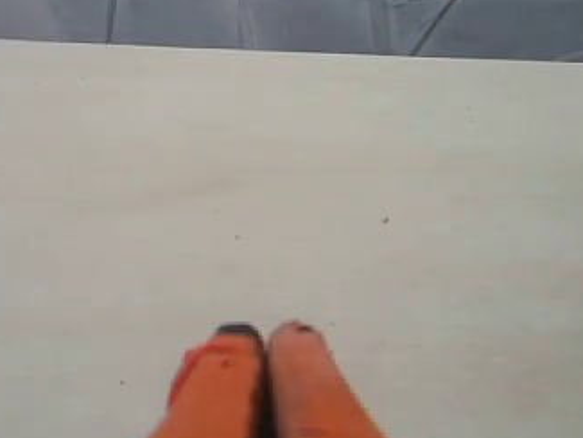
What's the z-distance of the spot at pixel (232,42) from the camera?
81.9 cm
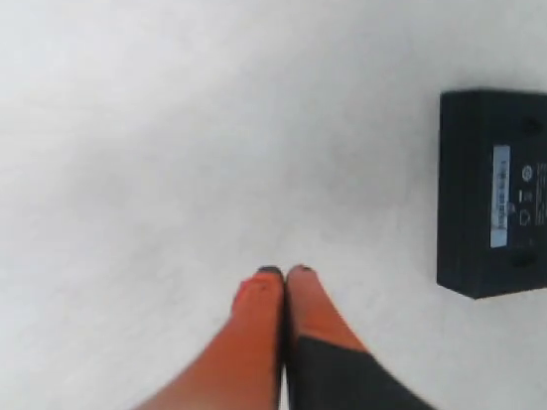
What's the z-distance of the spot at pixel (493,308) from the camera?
23.6 cm
